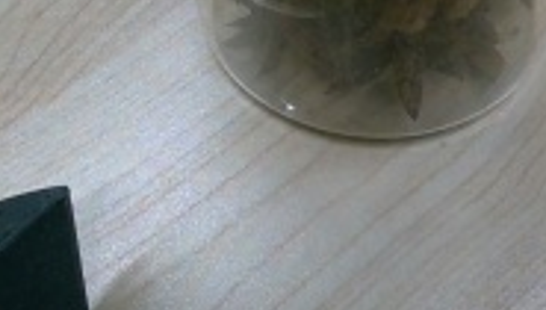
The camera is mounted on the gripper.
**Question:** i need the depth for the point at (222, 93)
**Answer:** Approximately 117 mm

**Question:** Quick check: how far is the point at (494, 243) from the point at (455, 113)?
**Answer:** Approximately 23 mm

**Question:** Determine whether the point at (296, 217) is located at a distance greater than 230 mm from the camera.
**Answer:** No

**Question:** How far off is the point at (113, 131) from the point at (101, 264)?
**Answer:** Approximately 24 mm

